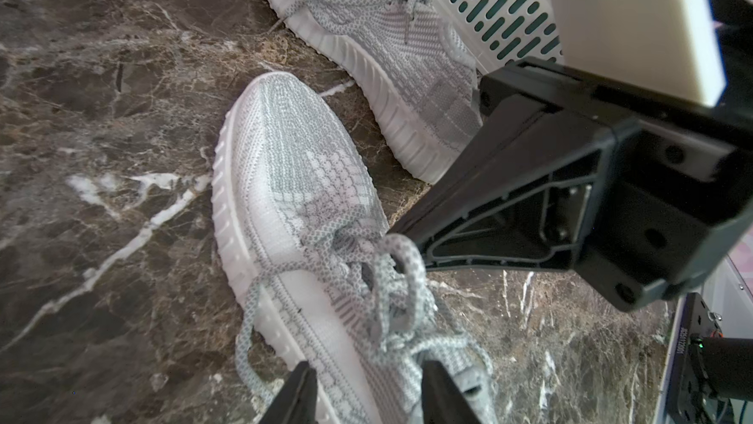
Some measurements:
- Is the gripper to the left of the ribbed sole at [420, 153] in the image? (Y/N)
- Y
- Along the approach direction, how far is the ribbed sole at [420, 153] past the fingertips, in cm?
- Approx. 14.1 cm.
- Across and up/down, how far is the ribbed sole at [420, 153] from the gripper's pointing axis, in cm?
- Right: 3.7 cm / up: 3.1 cm.
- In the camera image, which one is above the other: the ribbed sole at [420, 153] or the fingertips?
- The ribbed sole at [420, 153].
